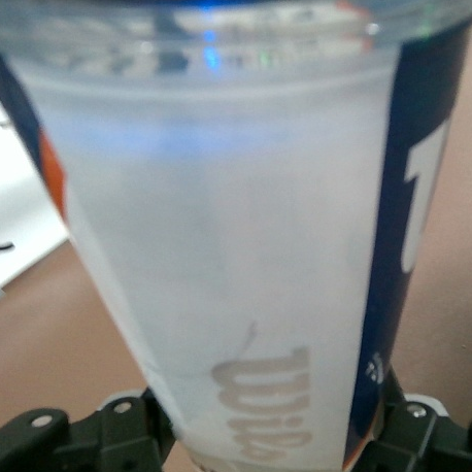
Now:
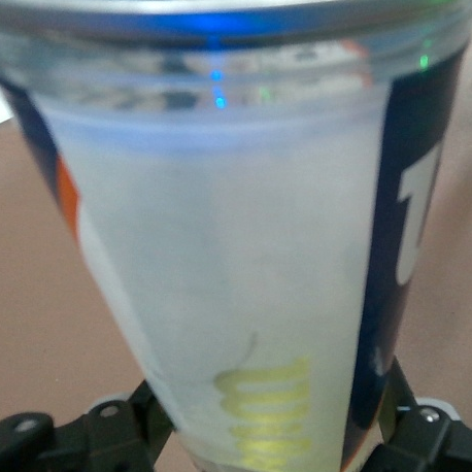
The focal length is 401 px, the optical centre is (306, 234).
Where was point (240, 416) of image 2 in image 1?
moved
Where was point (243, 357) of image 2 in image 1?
moved
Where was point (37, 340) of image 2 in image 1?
hidden
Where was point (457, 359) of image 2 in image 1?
out of view
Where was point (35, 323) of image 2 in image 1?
hidden
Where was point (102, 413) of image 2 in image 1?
on the gripper
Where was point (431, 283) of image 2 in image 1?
out of view
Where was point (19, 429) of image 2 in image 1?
on the gripper
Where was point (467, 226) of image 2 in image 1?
out of view
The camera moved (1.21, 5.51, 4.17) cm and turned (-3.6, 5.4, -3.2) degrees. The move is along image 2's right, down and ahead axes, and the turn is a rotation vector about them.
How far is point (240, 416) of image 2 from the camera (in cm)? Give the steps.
In image 1: it moved, so can't triangulate
Estimated depth: about 9.8 cm
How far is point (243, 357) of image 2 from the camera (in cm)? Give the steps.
In image 1: it moved, so can't triangulate
Estimated depth: about 8.9 cm
